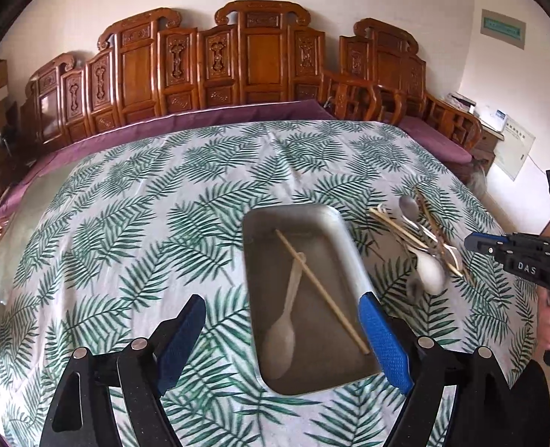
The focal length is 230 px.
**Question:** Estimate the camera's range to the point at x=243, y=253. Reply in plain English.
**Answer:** The depth is 23cm.

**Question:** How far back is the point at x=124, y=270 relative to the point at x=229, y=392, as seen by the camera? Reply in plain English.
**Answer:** Roughly 9cm farther from the camera.

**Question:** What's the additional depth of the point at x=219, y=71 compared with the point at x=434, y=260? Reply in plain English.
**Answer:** Looks like 75cm.

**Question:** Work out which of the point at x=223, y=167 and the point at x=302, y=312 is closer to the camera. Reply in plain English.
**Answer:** The point at x=302, y=312 sits closer.

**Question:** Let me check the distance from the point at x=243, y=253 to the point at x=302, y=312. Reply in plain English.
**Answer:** Around 9cm, point to point.

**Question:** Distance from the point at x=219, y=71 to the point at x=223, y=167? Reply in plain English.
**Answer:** approx 92cm

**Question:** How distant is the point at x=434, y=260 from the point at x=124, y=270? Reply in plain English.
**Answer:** My estimate is 44cm.

